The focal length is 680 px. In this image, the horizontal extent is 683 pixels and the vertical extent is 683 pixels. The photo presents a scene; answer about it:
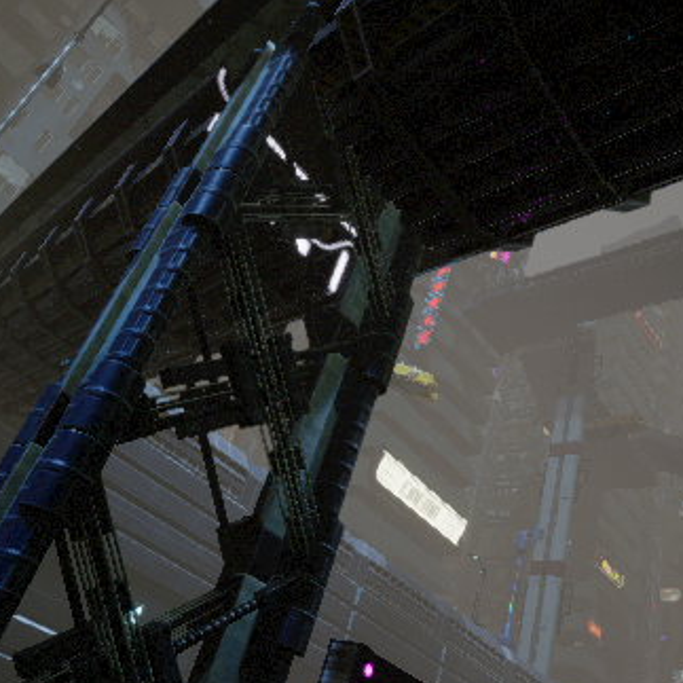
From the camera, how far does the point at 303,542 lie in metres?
6.35

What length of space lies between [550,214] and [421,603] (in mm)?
24540

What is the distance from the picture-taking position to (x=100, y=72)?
39.8 meters

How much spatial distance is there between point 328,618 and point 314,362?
1854 centimetres

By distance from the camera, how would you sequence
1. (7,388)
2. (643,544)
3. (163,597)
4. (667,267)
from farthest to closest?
(643,544) → (667,267) → (163,597) → (7,388)

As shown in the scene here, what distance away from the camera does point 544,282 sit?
171ft

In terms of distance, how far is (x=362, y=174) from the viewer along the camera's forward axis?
8428 millimetres

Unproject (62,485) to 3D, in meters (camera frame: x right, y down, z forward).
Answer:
(-2.01, 1.04, 4.64)

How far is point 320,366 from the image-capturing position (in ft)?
27.3

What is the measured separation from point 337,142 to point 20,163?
105 ft

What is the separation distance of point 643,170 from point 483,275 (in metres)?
55.7

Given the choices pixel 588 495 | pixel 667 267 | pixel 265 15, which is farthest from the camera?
pixel 588 495

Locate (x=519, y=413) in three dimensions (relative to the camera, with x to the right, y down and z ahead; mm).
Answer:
(17914, 7709, 70412)

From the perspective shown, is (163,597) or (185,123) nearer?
(185,123)

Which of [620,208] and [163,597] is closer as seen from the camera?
[620,208]

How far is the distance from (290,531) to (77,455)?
2.43 meters

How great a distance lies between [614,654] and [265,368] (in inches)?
2592

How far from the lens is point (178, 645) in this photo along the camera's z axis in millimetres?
5163

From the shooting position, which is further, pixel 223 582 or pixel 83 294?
pixel 83 294

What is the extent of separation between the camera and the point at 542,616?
41.4 metres

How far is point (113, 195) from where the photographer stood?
407 inches

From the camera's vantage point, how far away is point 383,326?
313 inches

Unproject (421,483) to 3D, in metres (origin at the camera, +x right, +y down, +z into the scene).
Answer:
(5.53, 10.17, 47.45)
